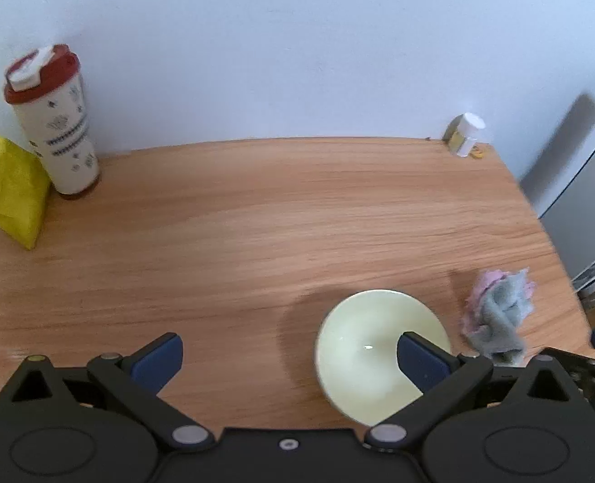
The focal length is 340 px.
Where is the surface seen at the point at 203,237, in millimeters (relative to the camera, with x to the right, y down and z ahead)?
(-104, -4, 372)

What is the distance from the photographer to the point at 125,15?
280 millimetres

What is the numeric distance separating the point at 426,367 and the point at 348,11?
0.39m

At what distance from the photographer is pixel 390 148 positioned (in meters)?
0.48

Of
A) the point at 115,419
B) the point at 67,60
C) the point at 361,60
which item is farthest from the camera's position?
the point at 361,60

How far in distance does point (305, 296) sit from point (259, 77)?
0.27 metres

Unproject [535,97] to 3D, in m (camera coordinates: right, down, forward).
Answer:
(0.435, -0.261, 0.476)

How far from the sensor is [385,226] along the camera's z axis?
0.41 metres

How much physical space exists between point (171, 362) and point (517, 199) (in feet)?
1.78

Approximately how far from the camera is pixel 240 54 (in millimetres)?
366

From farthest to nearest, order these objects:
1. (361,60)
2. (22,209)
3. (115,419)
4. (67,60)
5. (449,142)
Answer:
(449,142) > (361,60) > (22,209) > (67,60) > (115,419)

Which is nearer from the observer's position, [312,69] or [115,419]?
[115,419]

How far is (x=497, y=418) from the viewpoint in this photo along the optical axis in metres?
0.06

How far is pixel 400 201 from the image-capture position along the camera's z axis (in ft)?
1.41

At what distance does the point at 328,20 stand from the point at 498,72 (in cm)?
29.5

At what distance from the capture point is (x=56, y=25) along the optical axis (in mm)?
252

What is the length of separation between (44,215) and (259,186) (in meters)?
0.29

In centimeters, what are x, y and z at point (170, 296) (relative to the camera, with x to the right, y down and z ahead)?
(-13.0, 5.7, 33.4)

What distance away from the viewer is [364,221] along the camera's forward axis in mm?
408

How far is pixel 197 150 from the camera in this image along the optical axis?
438 millimetres

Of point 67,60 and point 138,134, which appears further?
point 138,134

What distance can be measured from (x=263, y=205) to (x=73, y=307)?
248mm
